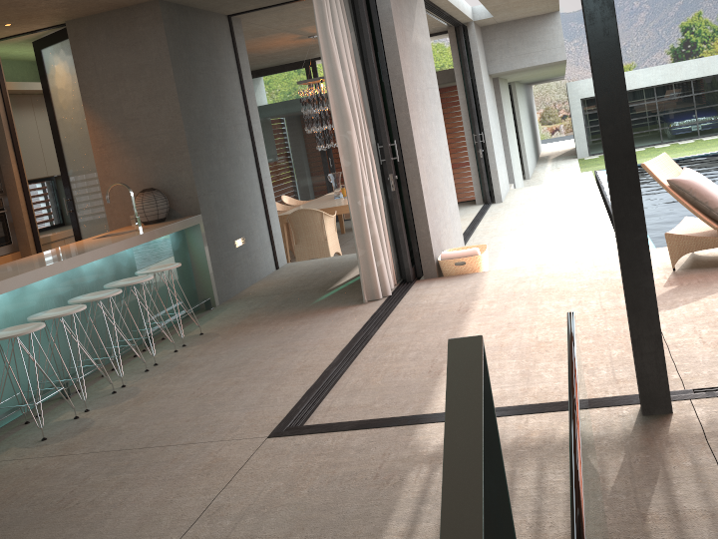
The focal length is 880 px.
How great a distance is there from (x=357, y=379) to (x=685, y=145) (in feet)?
88.7

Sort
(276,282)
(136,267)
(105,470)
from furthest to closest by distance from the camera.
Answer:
(276,282), (136,267), (105,470)

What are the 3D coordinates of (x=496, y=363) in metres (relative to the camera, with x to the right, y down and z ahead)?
(0.78, 0.53, 5.05)

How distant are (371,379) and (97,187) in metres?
4.90

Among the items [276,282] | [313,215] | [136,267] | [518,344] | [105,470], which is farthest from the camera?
[313,215]

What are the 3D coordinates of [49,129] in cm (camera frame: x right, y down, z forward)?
(-360, -163, 1013)

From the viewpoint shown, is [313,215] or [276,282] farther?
[313,215]

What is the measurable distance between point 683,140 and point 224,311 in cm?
2692

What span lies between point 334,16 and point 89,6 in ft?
7.69

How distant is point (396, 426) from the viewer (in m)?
4.25

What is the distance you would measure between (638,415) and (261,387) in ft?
7.71

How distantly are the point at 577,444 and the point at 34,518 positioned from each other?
3380mm

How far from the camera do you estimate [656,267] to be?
22.4ft

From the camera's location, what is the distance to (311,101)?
43.9 ft

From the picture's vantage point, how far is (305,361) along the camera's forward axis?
579 centimetres

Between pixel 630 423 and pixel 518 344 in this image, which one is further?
pixel 518 344

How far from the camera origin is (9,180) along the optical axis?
29.0 feet

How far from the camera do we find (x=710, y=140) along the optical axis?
97.6 ft

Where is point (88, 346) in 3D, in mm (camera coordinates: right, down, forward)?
(-2020, 575, 6579)

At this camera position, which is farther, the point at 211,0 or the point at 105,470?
the point at 211,0

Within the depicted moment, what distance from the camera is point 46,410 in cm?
574

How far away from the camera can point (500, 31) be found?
16774 mm

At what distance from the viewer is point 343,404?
4.81 metres
